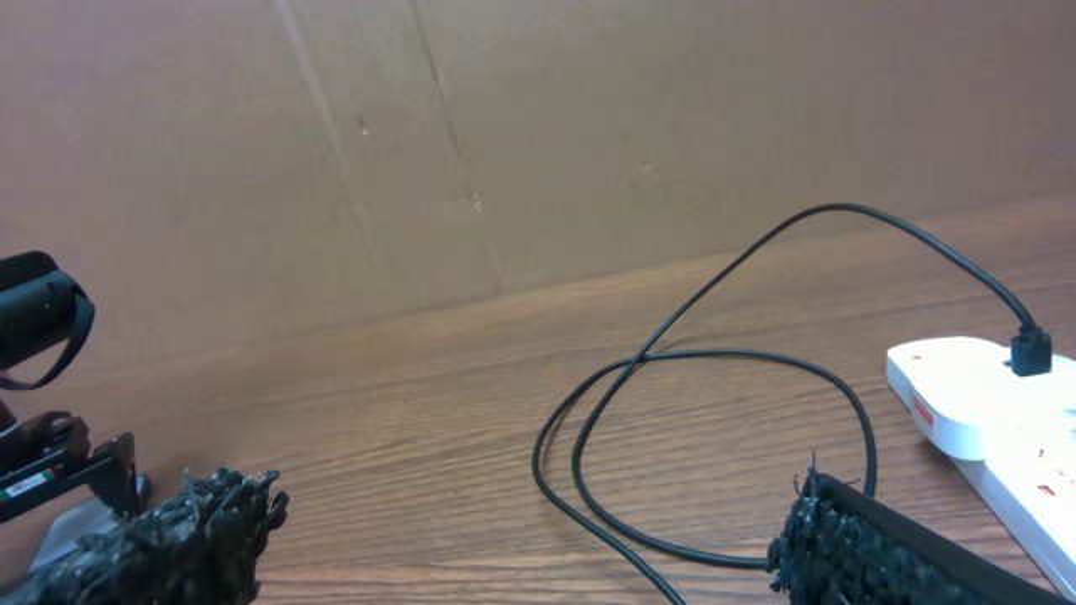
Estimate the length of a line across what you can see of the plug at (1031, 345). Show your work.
True size ~ 2.4 cm
Edges: (1031, 326), (1031, 375)
Size in the image = 375 - 326 = 49 px
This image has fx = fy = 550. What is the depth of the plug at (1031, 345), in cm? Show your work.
Distance from the camera = focal length * true size / size in the image = 550 * 2.4 / 49 = 26.9 cm
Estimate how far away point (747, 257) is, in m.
0.58
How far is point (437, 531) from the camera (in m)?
0.35
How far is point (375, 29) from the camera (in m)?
0.56
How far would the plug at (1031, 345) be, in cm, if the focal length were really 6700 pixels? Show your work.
Distance from the camera = focal length * true size / size in the image = 6700 * 2.4 / 49 = 328.2 cm
